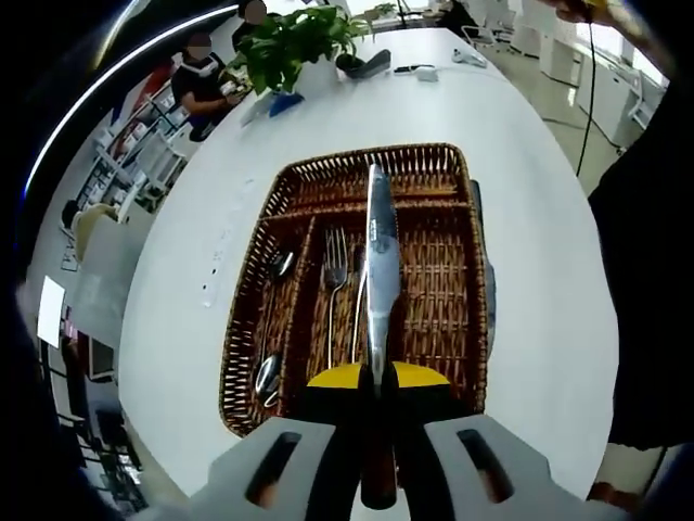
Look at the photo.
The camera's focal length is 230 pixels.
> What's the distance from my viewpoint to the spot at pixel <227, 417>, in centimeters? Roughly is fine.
Roughly 18 centimeters
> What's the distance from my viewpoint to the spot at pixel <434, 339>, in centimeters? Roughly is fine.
Roughly 20 centimeters
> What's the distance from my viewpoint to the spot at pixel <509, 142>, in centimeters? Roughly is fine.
Roughly 28 centimeters
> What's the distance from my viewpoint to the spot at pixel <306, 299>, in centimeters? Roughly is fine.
Roughly 23 centimeters
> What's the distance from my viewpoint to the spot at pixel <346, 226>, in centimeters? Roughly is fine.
Roughly 25 centimeters
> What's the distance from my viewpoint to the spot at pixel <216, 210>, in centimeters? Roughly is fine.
Roughly 41 centimeters
